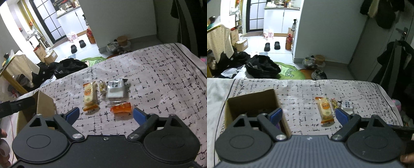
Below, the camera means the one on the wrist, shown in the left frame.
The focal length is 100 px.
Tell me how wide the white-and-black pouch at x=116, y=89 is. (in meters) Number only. 0.059
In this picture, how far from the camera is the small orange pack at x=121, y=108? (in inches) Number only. 9.4
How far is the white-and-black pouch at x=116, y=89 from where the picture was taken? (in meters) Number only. 0.276
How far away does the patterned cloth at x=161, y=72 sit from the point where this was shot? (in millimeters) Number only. 269
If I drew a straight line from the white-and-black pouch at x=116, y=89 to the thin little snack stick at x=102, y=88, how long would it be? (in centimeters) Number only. 5.0
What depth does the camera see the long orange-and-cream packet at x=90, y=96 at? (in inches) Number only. 11.5
